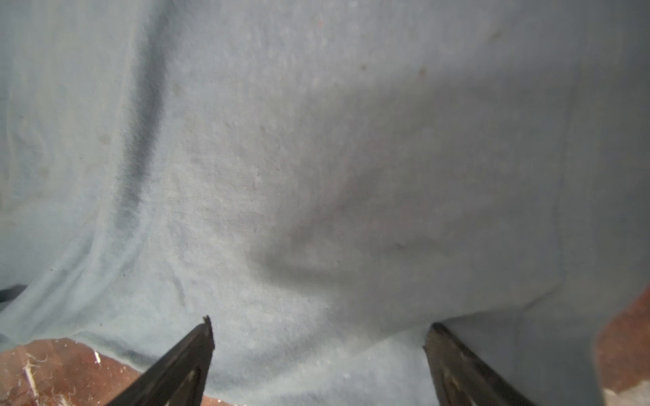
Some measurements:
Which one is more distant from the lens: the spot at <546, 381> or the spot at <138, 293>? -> the spot at <138, 293>
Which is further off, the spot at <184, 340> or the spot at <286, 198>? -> the spot at <286, 198>
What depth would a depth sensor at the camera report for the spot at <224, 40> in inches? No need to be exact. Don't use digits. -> four inches
